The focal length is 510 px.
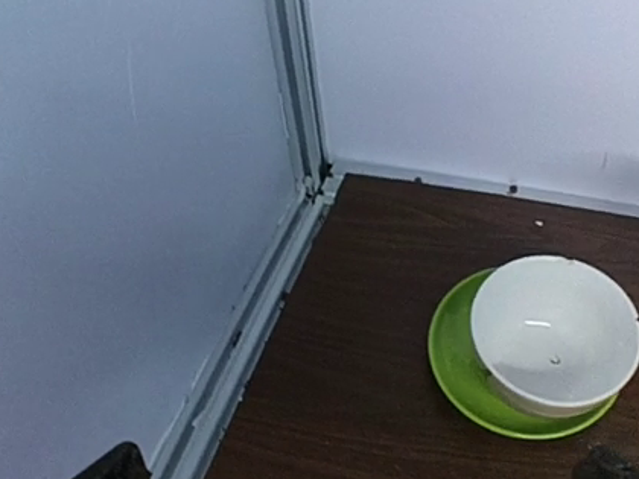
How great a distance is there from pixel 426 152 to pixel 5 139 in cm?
41.5

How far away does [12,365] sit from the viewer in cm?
23.4

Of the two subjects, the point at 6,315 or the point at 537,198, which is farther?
the point at 537,198

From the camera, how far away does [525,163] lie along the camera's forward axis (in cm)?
49.2

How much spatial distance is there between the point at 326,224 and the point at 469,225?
0.443 ft

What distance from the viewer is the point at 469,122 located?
0.486 metres

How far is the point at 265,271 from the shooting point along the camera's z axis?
1.639ft

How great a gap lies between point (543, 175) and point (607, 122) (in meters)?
0.091

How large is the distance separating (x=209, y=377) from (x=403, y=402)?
171 millimetres

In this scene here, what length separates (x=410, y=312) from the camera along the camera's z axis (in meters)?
0.405

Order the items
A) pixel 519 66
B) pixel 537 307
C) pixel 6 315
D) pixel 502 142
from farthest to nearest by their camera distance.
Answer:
pixel 502 142
pixel 519 66
pixel 537 307
pixel 6 315

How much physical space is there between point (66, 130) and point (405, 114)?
34.8cm

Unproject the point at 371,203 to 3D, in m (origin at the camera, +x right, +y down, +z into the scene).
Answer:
(0.052, -0.036, 0.500)

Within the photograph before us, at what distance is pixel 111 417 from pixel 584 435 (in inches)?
12.86

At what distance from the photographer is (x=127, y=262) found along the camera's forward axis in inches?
12.66

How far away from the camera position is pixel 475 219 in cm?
46.8

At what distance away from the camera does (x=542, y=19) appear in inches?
15.16

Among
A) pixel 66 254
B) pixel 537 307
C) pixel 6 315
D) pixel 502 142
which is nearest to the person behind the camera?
pixel 6 315

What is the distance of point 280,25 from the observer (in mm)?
455

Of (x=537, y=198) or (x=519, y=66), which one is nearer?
(x=519, y=66)

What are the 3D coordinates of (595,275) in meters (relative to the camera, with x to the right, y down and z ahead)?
(0.193, 0.027, 0.322)

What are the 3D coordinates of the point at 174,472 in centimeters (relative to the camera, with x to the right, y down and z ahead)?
(-10.9, 17.2, 34.3)
